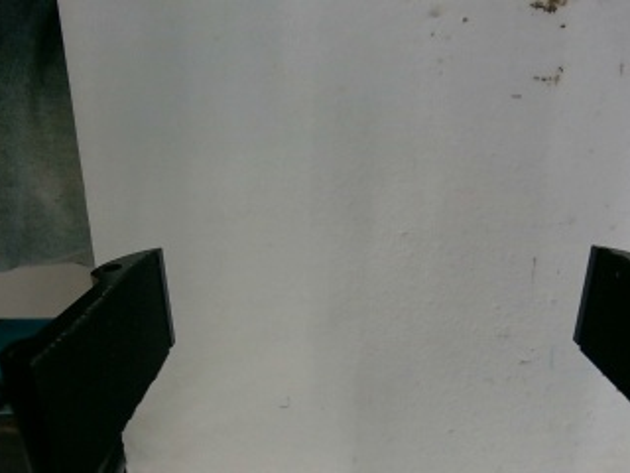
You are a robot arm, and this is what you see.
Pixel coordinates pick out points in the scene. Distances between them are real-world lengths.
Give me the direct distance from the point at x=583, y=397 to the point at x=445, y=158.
about 0.157 m

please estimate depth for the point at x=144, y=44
about 0.215 m

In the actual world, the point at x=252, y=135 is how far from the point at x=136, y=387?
about 0.157 m

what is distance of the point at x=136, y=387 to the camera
about 0.085 m

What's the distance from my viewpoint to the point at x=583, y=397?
about 0.236 m

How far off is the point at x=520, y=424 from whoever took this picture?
about 0.241 m

